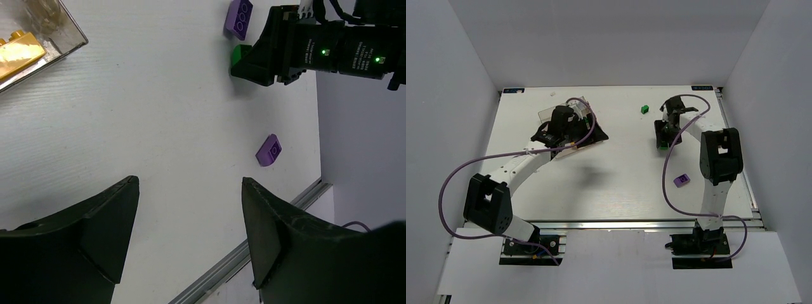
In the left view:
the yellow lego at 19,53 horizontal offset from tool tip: Left by 14.0 centimetres
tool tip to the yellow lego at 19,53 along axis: 10.6 centimetres
